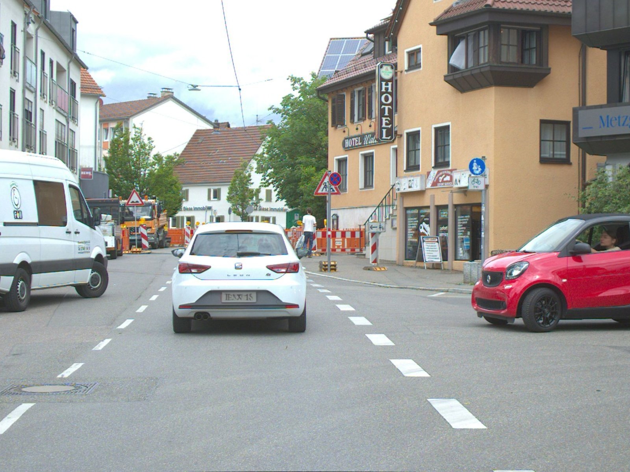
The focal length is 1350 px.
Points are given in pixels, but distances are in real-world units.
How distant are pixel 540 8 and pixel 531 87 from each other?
228 cm

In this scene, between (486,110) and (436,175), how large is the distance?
3.65 metres

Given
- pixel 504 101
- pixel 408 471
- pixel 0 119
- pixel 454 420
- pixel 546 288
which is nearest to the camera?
pixel 408 471

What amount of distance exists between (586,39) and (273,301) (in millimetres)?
26471

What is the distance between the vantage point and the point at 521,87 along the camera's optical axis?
3960 centimetres

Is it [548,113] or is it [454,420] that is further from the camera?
[548,113]

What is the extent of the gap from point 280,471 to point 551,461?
5.72 ft

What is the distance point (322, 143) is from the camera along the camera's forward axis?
71.8m

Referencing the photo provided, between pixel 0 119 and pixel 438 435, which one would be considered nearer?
pixel 438 435

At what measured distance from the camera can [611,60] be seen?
40498mm

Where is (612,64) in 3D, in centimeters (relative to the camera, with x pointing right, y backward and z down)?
(889, -4049, -510)

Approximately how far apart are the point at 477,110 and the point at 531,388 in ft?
97.3

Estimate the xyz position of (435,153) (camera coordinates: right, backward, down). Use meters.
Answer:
(3.90, -43.60, -2.64)

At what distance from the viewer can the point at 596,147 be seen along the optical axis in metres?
33.4

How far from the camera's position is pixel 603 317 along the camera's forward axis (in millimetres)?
17689

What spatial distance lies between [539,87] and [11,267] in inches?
888

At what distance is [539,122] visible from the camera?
39.8 metres

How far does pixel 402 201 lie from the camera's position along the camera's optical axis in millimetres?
53057

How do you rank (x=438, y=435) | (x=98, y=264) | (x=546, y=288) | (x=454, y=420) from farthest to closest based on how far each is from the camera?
(x=98, y=264), (x=546, y=288), (x=454, y=420), (x=438, y=435)

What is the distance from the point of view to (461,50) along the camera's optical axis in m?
41.4

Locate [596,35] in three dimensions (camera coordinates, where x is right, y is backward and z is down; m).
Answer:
(6.94, -33.36, -4.91)

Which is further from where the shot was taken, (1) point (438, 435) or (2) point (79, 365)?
(2) point (79, 365)

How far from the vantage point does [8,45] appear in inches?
2030
